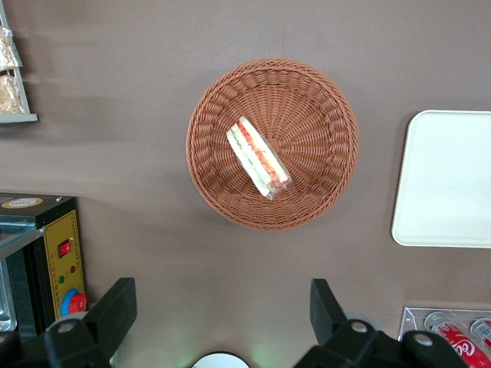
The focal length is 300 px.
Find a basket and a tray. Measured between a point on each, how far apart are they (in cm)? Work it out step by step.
Basket: pixel (322, 123), depth: about 53.2 cm
Tray: pixel (449, 180), depth: about 56.4 cm
Offset in the image plane: about 27.0 cm
Depth offset = 56.4 - 53.2 = 3.2 cm
Distance = sqrt(offset in the image plane^2 + depth offset^2) = sqrt(27.0^2 + 3.2^2) = 27.2 cm
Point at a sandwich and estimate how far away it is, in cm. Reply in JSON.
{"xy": [258, 159], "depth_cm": 47.2}
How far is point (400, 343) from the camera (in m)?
0.102
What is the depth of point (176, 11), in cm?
50.3
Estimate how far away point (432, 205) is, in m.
0.577
